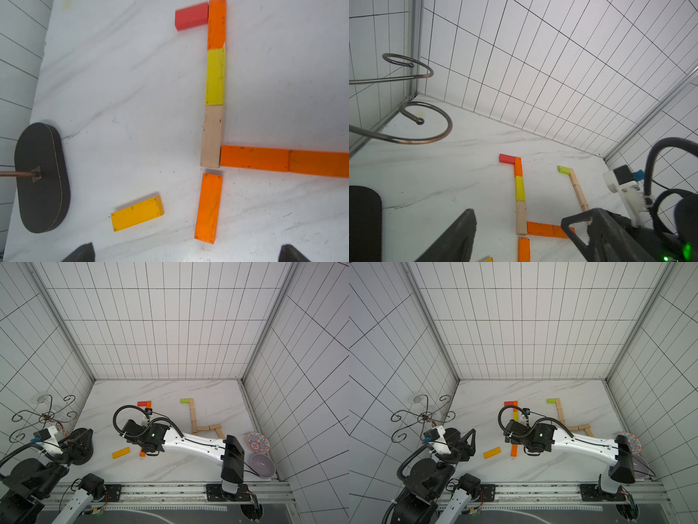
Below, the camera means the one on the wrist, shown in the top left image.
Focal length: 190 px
Q: How close are the fingertips to the orange block seen at column 208, row 207, distance-wise? No need to be exact. Don't use digits.
A: eighteen centimetres
